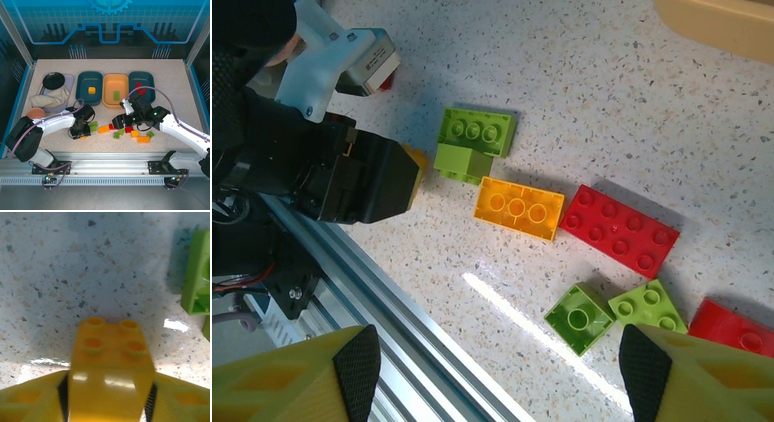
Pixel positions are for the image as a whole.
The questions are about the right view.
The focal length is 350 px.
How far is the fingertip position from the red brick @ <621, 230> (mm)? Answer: Roughly 135mm.
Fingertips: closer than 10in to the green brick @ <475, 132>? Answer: Yep.
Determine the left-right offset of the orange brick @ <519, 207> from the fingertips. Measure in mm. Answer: Right: 15mm.
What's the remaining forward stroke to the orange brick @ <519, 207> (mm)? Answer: Roughly 146mm.
